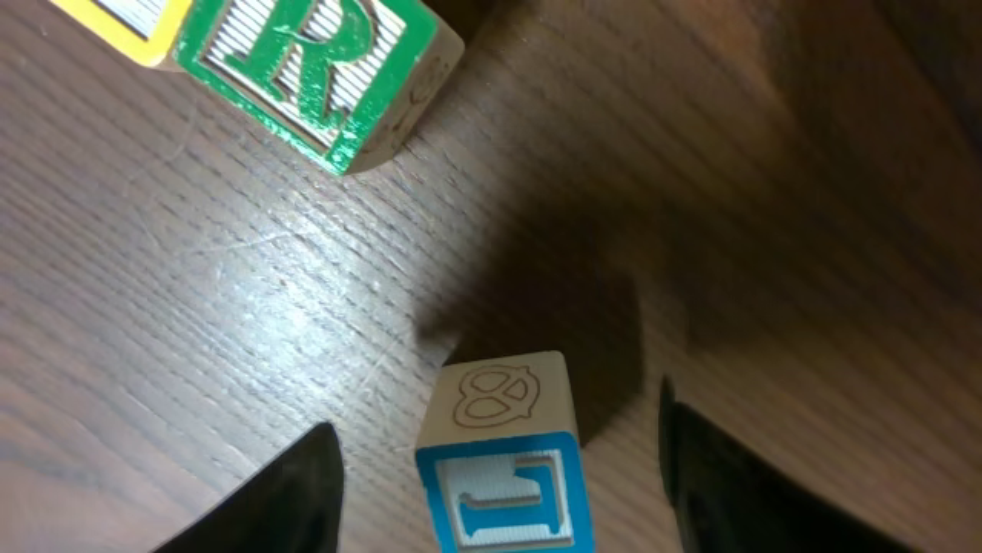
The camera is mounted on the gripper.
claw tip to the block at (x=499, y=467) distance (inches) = 0.2
